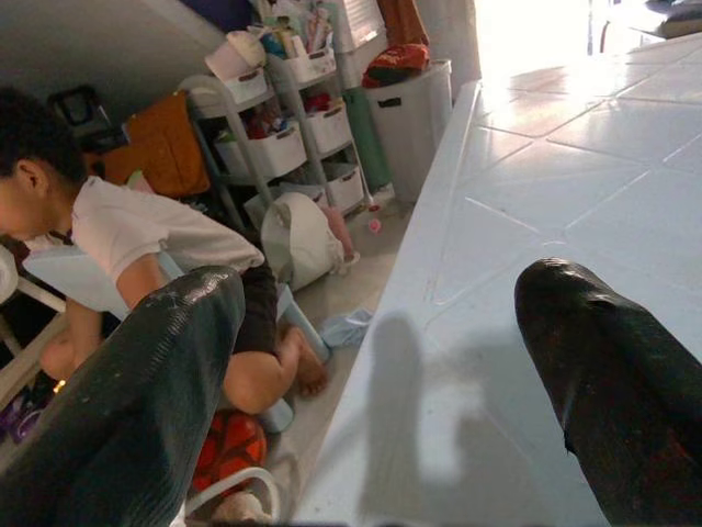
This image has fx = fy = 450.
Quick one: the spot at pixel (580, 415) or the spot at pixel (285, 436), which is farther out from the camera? spot at pixel (285, 436)
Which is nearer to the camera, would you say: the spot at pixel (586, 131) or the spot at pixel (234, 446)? spot at pixel (586, 131)
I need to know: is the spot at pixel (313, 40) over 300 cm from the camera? no
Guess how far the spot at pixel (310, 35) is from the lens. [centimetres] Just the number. 150
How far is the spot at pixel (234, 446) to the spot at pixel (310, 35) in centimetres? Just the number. 129
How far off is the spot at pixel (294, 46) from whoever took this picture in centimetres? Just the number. 149
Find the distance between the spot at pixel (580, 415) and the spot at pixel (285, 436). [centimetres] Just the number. 107
